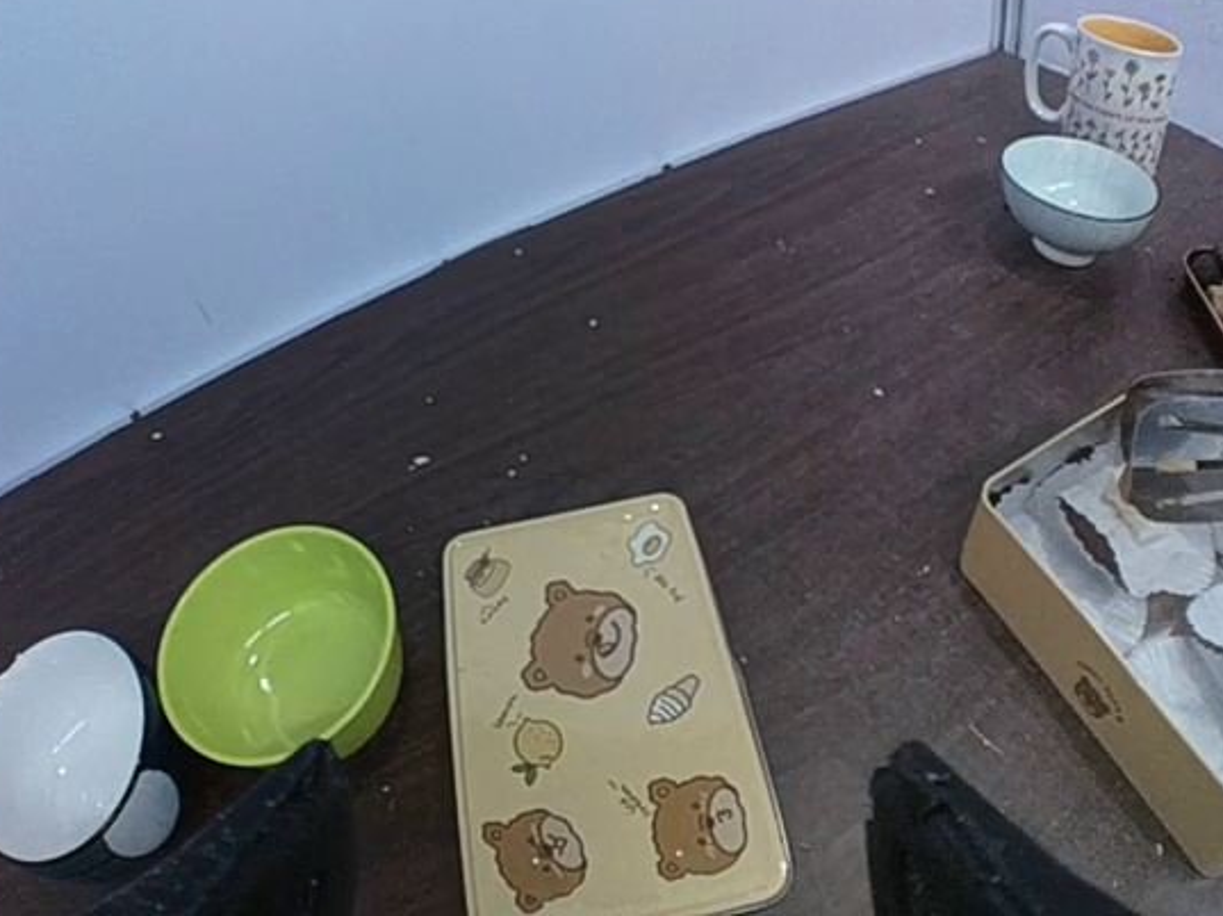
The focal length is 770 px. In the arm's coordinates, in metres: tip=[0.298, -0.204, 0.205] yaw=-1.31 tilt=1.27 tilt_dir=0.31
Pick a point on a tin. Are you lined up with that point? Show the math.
Tin: pixel (1085, 677)
Spot straight below the gripper: below the image
Gap right in the image ≈ 0.156 m
Gap up in the image ≈ 0.074 m
Image right, in the arm's axes = (cos(yaw), sin(yaw)) = (cos(-1.31), sin(-1.31)) = (0.258, -0.966)
Image up, in the arm's axes = (-sin(yaw), cos(yaw)) = (0.966, 0.258)
Move = gap right × image right + gap up × image up = 0.156 × (0.258, -0.966) + 0.074 × (0.966, 0.258) = (0.112, -0.132) m
Goal = tip + move = (0.298, -0.204) + (0.112, -0.132) = (0.410, -0.336) m
Length of the move = √(0.112² + (-0.132)²) = 0.173 m
Lined up (within 0.02 m)? 0.173 ≥ 0.02, so no
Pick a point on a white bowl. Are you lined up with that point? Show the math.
White bowl: pixel (55, 748)
Spot straight below the gripper: below the image
Gap right in the image ≈ -0.290 m
Gap up in the image ≈ 0.055 m
Image right, in the arm's axes = (cos(yaw), sin(yaw)) = (cos(-1.31), sin(-1.31)) = (0.258, -0.966)
Image up, in the arm's axes = (-sin(yaw), cos(yaw)) = (0.966, 0.258)
Move = gap right × image right + gap up × image up = -0.290 × (0.258, -0.966) + 0.055 × (0.966, 0.258) = (-0.022, 0.294) m
Goal = tip + move = (0.298, -0.204) + (-0.022, 0.294) = (0.276, 0.090) m
Length of the move = √((-0.022)² + 0.294²) = 0.295 m
Lined up (within 0.02 m)? 0.295 ≥ 0.02, so no
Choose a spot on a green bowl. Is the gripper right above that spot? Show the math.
Green bowl: pixel (278, 645)
Spot straight below the gripper: below the image
Gap right in the image ≈ -0.185 m
Gap up in the image ≈ 0.127 m
Image right, in the arm's axes = (cos(yaw), sin(yaw)) = (cos(-1.31), sin(-1.31)) = (0.258, -0.966)
Image up, in the arm's axes = (-sin(yaw), cos(yaw)) = (0.966, 0.258)
Move = gap right × image right + gap up × image up = -0.185 × (0.258, -0.966) + 0.127 × (0.966, 0.258) = (0.075, 0.211) m
Goal = tip + move = (0.298, -0.204) + (0.075, 0.211) = (0.373, 0.007) m
Length of the move = √(0.075² + 0.211²) = 0.224 m
Lined up (within 0.02 m)? 0.224 ≥ 0.02, so no
